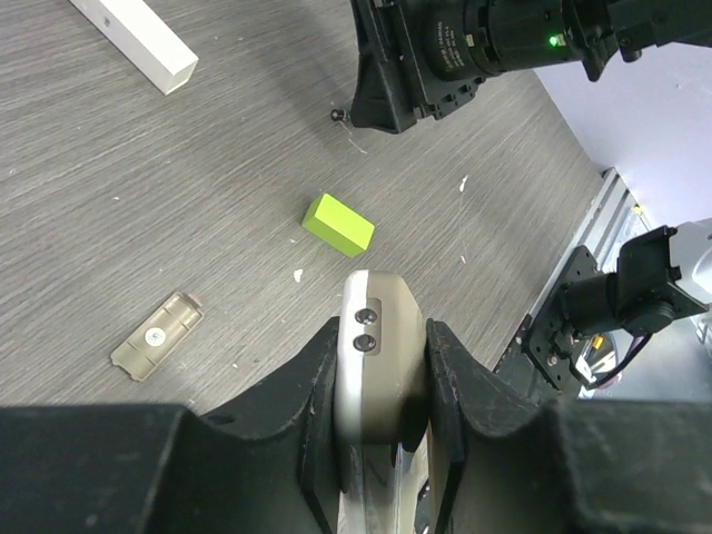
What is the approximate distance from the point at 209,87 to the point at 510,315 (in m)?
0.35

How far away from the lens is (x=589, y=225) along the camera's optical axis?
0.63 m

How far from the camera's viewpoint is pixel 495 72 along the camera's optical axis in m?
0.31

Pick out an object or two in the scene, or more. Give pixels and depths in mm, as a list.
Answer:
- grey remote control [389,373]: 103 mm
- flat tan battery cover [156,336]: 304 mm

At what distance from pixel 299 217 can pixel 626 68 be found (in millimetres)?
534

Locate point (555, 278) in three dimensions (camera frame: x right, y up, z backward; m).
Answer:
(0.239, -0.014, -0.557)

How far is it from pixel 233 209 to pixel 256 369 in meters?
0.12

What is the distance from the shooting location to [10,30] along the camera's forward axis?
0.31 metres

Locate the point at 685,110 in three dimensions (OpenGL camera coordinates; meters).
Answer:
(0.449, 0.213, -0.617)

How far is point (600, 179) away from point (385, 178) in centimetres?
42.2

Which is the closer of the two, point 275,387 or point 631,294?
point 275,387

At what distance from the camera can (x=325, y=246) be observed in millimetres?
393

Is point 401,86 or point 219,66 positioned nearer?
point 401,86

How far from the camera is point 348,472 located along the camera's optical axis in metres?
0.10

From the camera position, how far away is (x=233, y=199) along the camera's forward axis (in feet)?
1.18

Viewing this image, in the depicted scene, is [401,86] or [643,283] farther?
[643,283]

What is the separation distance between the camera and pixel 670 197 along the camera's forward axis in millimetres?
694

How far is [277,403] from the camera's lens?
0.274ft
